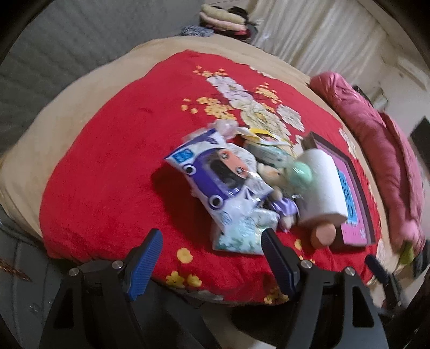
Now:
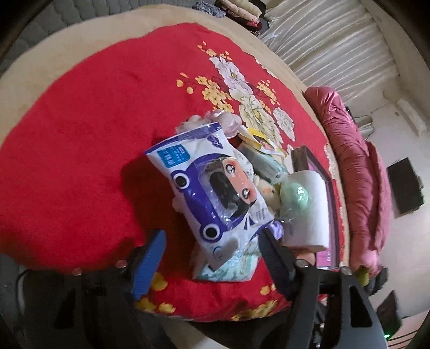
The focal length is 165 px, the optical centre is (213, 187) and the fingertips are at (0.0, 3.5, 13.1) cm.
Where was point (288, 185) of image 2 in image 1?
[290, 165]
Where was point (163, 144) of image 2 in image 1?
[176, 150]
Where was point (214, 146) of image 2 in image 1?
[211, 144]
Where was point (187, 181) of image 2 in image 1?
[193, 169]
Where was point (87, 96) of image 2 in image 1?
[112, 132]
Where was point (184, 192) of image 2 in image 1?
[193, 176]
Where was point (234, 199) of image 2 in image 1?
[230, 176]
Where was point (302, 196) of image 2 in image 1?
[302, 170]
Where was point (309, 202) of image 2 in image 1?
[314, 175]
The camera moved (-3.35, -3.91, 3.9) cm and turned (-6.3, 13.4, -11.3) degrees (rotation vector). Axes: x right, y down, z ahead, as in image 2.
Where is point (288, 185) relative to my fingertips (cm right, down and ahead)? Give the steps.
Match in image 1: (290, 165)
Lens distortion: small
With the camera's turn undone = (290, 165) rotated by (6.3, -13.4, 11.3) degrees = (252, 160)
Shift in x = 252 - 288 = -36 px
Pixels from centre = 252 - 213 = 39 px
Depth = (focal length × move right - pixels from centre × move ahead) / shift = (165 × (-3.35) - 39 × 3.9) / (-36) = (-552.75 - 152.1) / (-36) = -704.85 / (-36) = 19.6 cm
Right of the camera ≈ 9.6 cm
Down from the camera ≈ -0.3 cm
From the fingertips = (right, down, depth) - fingertips = (9.6, -0.3, 19.6) - (0.0, 3.5, 13.1) = (9.6, -3.8, 6.5) cm
If I closed now, would that point be between the fingertips? no
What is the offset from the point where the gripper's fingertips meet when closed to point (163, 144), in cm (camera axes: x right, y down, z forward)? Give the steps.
Match in image 1: (176, 150)
Lens distortion: small
With the camera's turn undone = (176, 150) rotated by (6.3, -13.4, 11.3) degrees = (142, 115)
Shift in y = 115 - 144 = -29 px
Pixels from centre = 115 - 187 = -72 px
Depth = (focal length × move down - pixels from centre × move ahead) / shift = (165 × (-3.91) - (-72) × 3.9) / (-29) = (-645.15 - (-280.8)) / (-29) = -364.35 / (-29) = 12.6 cm
Right of the camera ≈ -4.1 cm
Down from the camera ≈ -3.5 cm
From the fingertips = (right, down, depth) - fingertips = (-4.1, -3.5, 12.6) - (0.0, 3.5, 13.1) = (-4.1, -7.0, -0.5) cm
If I closed now, would that point be between the fingertips? no
